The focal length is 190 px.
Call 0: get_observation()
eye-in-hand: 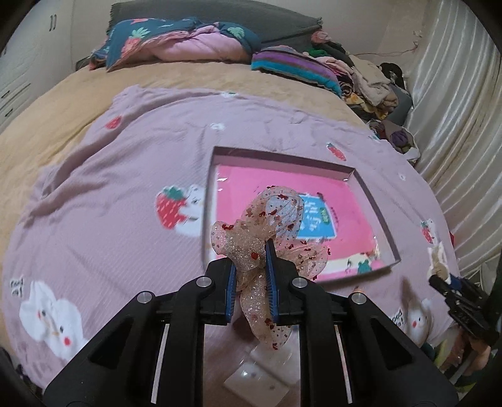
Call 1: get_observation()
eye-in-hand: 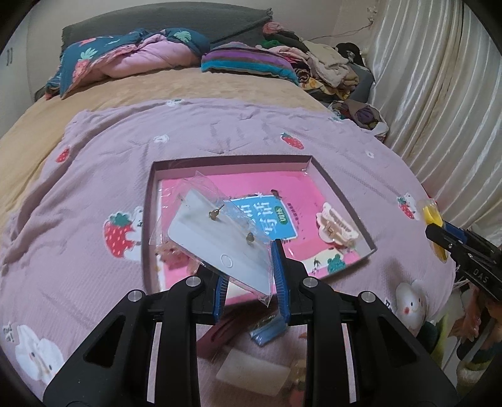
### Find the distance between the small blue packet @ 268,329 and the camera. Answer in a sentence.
The estimated depth of the small blue packet @ 268,329 from the camera is 16.0 centimeters.

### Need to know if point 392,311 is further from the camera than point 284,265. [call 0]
yes

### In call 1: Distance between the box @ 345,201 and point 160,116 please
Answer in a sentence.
In the real scene, the box @ 345,201 and point 160,116 are separated by 47.1 centimeters, point to point.

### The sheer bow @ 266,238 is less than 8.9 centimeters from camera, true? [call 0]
no

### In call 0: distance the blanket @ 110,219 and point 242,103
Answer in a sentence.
The segment joining the blanket @ 110,219 and point 242,103 has a length of 46.1 centimeters.

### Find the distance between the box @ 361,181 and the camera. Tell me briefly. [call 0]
The box @ 361,181 sits 35.8 centimeters from the camera.

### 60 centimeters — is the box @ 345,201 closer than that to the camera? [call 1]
yes

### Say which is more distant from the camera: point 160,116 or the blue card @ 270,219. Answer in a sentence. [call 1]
Out of point 160,116 and the blue card @ 270,219, the one further from the camera is point 160,116.

